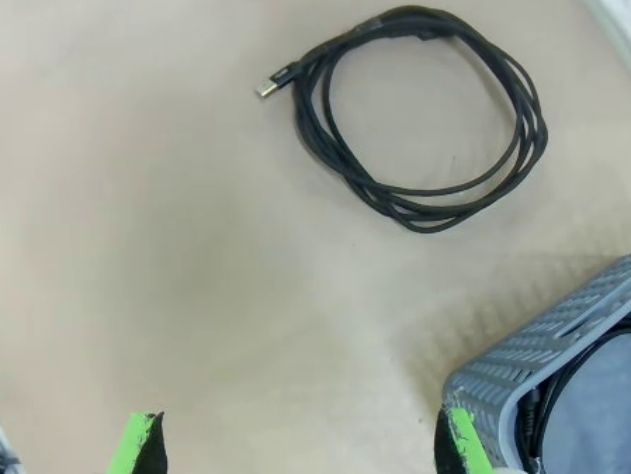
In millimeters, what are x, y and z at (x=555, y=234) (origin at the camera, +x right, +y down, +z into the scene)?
(182, -5, 358)

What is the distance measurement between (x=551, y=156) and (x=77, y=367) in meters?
0.387

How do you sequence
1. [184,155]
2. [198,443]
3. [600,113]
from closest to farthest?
1. [198,443]
2. [184,155]
3. [600,113]

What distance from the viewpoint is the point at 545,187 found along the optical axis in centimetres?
36.2

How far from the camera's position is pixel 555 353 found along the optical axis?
0.749ft

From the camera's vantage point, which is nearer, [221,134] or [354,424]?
[354,424]

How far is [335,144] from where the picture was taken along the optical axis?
0.346m

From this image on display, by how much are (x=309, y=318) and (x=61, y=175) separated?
210 mm

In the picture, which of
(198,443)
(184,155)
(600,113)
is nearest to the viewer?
(198,443)

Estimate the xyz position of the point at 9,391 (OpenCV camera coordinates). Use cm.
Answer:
(-22.8, 11.1, 31.7)

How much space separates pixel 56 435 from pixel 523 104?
0.415 m

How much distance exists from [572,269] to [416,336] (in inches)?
5.33

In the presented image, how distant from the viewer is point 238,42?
36.4 centimetres

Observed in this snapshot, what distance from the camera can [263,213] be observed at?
347 millimetres

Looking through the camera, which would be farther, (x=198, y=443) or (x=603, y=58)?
(x=603, y=58)

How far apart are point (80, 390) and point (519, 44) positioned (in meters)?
0.432

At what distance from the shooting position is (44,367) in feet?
1.057

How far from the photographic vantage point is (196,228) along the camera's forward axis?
1.124ft

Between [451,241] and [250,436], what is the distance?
0.195 meters

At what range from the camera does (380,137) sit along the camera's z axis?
14.15 inches

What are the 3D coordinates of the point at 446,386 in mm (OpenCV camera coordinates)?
(91, 102, 334)

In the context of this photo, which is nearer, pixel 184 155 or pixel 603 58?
pixel 184 155

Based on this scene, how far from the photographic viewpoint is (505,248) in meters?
0.354
